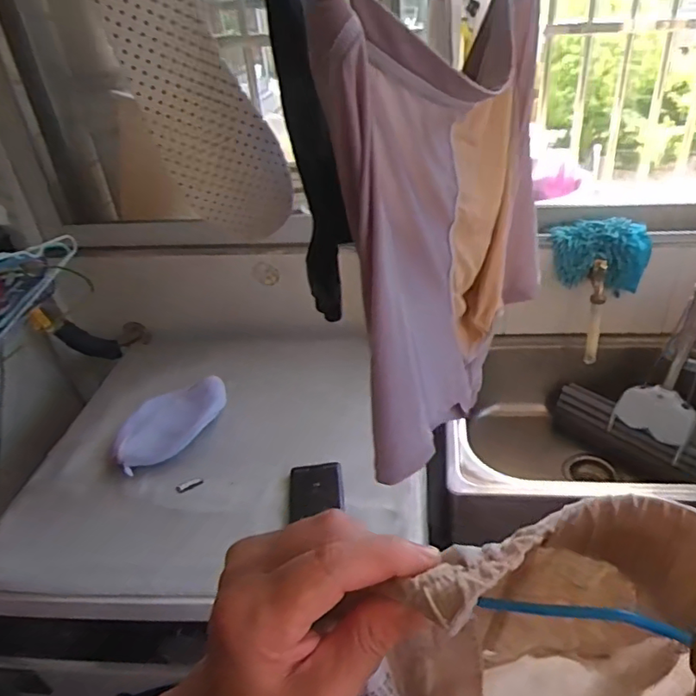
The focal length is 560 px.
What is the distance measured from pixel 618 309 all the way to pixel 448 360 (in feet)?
2.517

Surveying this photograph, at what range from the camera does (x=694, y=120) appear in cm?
142.5

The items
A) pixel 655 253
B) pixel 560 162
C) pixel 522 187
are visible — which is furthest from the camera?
pixel 560 162

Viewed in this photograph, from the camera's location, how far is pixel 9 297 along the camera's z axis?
91.0 cm

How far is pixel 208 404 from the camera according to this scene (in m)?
0.918

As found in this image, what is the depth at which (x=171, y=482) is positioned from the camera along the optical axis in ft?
2.724

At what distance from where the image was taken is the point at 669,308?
1068 mm

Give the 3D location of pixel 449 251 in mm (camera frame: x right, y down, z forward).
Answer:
(84, -80, 456)

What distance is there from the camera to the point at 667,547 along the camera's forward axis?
19.2cm

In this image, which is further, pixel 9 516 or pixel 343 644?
pixel 9 516

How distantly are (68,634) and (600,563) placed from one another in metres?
0.776

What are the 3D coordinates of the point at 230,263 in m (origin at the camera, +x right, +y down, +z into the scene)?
(-0.236, -0.171, 1.150)

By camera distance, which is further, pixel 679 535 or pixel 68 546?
pixel 68 546

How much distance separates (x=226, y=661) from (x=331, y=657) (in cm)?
3.9

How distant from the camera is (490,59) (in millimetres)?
412

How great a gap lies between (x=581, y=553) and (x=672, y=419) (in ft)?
3.035

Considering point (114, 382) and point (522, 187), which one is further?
point (114, 382)

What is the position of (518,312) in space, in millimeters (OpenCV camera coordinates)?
(354, -73, 1137)

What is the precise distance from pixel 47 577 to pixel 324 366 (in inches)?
25.00

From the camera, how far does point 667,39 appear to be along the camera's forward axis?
4.448ft

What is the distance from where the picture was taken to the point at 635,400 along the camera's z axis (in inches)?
40.80

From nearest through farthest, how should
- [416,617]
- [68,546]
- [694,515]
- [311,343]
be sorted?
[694,515] → [416,617] → [68,546] → [311,343]

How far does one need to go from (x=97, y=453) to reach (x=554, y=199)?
1.102 m
